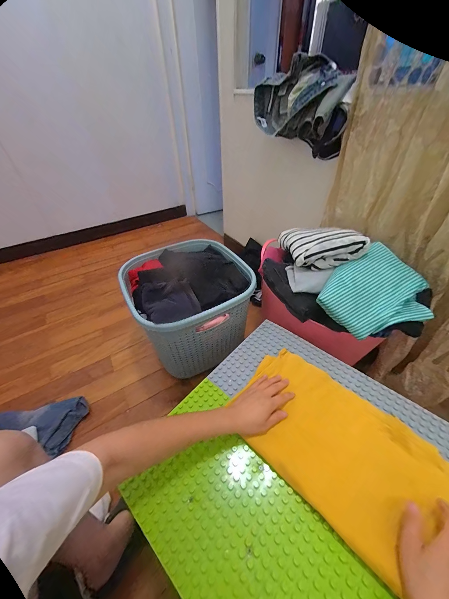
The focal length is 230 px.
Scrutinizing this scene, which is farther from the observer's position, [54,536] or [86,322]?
[86,322]

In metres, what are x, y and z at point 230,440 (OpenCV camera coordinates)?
(0.012, 0.278, 0.454)

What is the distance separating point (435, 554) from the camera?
11.35 inches

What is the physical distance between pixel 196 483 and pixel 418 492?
370mm

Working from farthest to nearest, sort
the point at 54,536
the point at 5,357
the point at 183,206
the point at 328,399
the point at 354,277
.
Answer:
1. the point at 183,206
2. the point at 5,357
3. the point at 354,277
4. the point at 328,399
5. the point at 54,536

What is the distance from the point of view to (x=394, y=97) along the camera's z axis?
0.554 meters

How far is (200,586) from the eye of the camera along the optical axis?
32.4 centimetres

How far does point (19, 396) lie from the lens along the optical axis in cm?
85.7

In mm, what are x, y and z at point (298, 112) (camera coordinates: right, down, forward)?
(226, -573, 706)

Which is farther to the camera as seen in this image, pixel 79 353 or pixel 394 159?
pixel 79 353

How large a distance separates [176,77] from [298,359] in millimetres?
1808

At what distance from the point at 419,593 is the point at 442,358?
0.533 m

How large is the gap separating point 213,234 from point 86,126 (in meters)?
1.180

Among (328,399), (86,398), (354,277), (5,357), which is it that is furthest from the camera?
(5,357)

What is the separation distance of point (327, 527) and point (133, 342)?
2.884ft

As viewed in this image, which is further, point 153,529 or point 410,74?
point 410,74

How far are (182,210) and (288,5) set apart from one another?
165.3 centimetres

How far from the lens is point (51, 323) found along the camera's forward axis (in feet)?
3.621

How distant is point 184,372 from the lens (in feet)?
2.748

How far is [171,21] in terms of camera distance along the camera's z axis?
4.133 ft

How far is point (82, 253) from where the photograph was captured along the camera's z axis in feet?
5.152

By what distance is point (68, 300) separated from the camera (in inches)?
48.49

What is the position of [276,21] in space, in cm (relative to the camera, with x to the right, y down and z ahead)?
(33.7, -179.4, 148.0)
